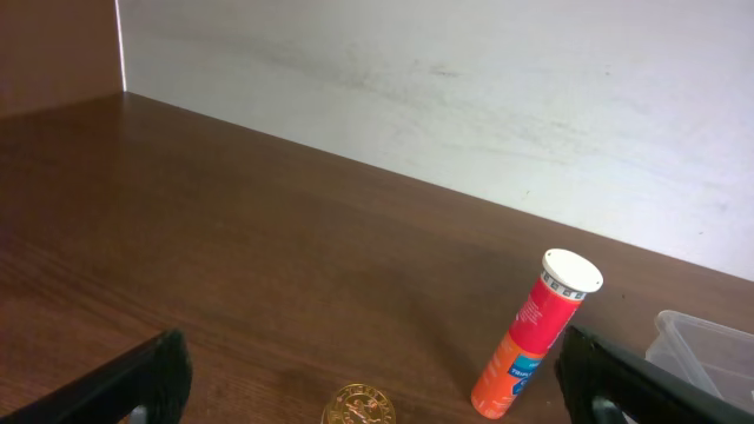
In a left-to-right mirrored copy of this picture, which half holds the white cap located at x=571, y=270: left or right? left
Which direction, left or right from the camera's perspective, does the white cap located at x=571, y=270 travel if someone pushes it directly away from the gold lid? right
